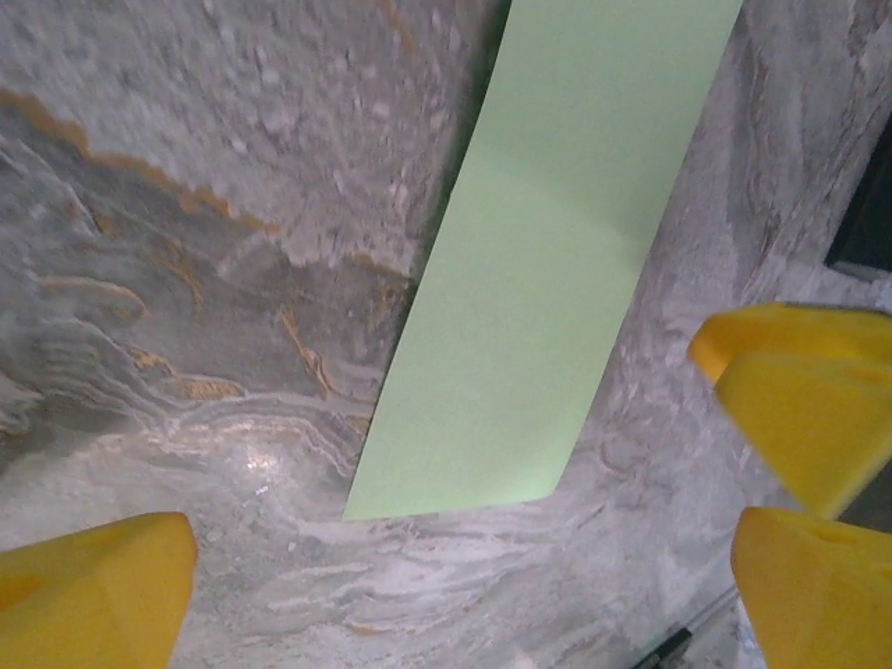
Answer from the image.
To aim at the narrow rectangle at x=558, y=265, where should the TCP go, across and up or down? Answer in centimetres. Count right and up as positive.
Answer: [3.1, 1.7]
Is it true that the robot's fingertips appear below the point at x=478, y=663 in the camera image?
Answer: no
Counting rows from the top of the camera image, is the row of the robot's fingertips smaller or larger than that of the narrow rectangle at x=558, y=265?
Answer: larger
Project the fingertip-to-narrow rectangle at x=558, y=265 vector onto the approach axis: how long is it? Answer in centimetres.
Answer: 9.7
